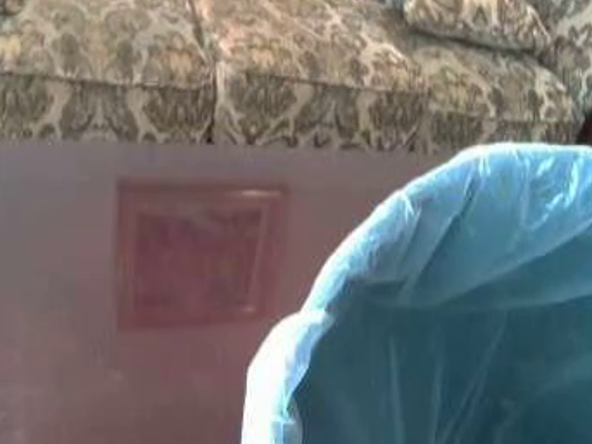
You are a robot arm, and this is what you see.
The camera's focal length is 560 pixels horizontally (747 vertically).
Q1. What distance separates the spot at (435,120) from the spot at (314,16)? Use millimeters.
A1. 373 millimeters

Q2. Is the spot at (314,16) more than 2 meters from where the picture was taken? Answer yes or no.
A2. no

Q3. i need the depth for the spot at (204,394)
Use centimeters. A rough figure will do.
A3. 58 centimeters

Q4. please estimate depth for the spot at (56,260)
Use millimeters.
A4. 657 millimeters

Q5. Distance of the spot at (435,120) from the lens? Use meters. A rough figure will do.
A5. 1.51 meters

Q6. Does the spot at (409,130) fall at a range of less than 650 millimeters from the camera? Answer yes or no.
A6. no

